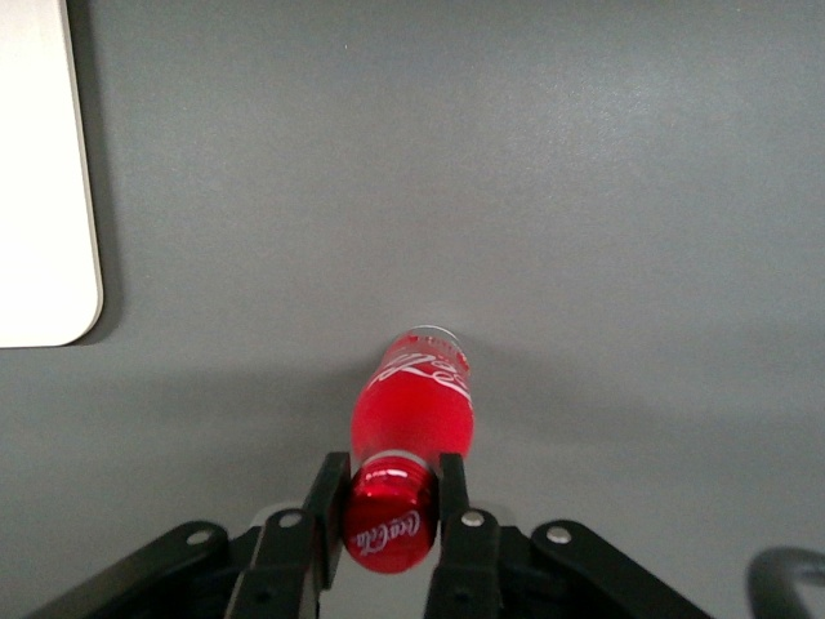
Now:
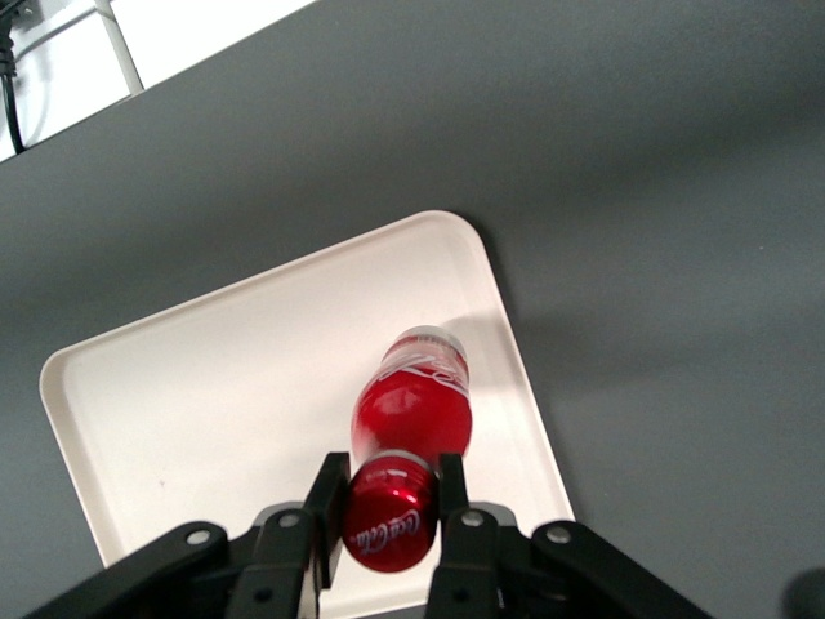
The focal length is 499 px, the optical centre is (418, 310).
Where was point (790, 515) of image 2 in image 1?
[319, 343]
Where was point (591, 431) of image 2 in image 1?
[143, 206]
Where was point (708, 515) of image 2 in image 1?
[242, 326]
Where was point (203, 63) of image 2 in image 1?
out of view
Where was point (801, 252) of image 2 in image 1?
[387, 67]
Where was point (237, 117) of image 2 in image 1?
out of view
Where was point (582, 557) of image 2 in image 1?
on the gripper
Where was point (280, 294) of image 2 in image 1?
out of view
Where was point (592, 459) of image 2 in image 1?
[138, 238]
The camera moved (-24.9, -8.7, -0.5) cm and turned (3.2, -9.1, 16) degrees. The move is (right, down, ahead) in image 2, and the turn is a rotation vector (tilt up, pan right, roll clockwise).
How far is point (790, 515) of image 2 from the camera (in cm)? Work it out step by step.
Same point in image 1: (319, 343)
Lens distortion: small
With the camera's turn undone = (319, 343) rotated by (-3.2, 9.1, -16) degrees = (415, 385)
Shift in x = 415 − 790 = -375 px
Pixels from centre = 415 − 418 = -3 px
Depth = (focal length × move right − pixels from centre × move ahead) ÷ shift = (499 × (-24.9) − (-3) × (-0.5)) ÷ (-375) = (-12425.1 − 1.5) ÷ (-375) = -12426.6 ÷ (-375) = 33.1 cm
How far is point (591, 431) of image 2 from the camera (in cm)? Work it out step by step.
Same point in image 1: (143, 206)
Lens distortion: small
With the camera's turn undone = (143, 206) rotated by (-3.2, 9.1, -16) degrees = (227, 304)
Shift in x = 227 − 591 = -364 px
Pixels from centre = 227 − 418 = -191 px
Depth = (focal length × move right − pixels from centre × move ahead) ÷ shift = (499 × (-24.9) − (-191) × (-0.5)) ÷ (-364) = (-12425.1 − 95.5) ÷ (-364) = -12520.6 ÷ (-364) = 34.4 cm
